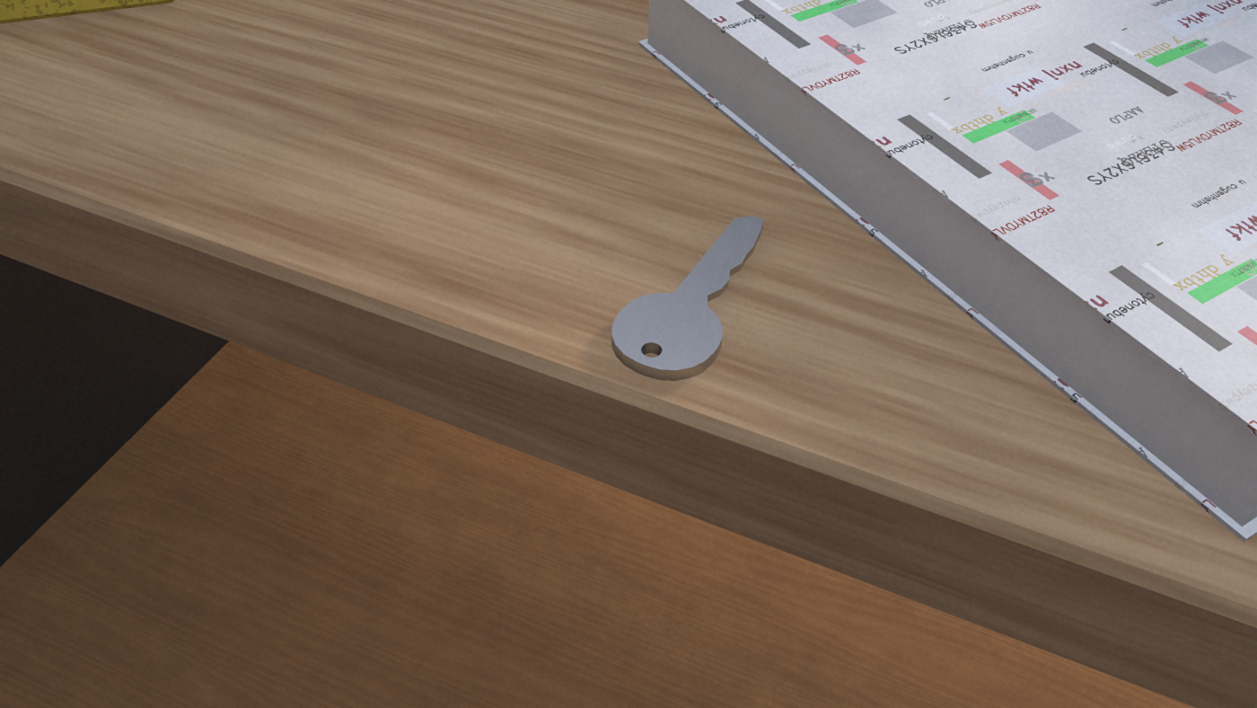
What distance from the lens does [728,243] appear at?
0.809ft

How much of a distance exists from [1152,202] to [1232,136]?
0.033m

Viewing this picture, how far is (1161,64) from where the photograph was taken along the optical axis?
26.5 centimetres

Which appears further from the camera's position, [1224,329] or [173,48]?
[173,48]

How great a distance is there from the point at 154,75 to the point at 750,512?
0.183m

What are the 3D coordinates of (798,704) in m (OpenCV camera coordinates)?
(0.146, 0.300, 1.015)

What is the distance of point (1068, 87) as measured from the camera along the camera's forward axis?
257mm

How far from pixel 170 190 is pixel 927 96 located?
0.165 m

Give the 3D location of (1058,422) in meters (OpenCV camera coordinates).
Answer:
(0.079, 0.013, 0.217)

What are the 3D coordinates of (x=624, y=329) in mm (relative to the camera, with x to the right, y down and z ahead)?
(-1, -5, 227)

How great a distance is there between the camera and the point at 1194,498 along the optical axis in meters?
0.204

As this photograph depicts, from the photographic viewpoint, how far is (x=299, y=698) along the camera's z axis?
1008 mm

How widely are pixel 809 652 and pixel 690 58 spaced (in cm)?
84.4

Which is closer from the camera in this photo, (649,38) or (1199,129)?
(1199,129)

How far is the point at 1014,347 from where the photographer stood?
229 millimetres

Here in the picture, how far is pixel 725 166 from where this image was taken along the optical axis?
27.0cm

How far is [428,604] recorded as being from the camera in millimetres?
1077

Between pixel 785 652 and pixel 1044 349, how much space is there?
87.0 cm

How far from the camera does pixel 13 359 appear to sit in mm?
1029

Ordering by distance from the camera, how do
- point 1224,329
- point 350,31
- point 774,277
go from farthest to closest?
point 350,31
point 774,277
point 1224,329

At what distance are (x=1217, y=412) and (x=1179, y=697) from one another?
52 millimetres

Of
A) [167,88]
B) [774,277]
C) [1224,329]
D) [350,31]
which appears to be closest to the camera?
[1224,329]
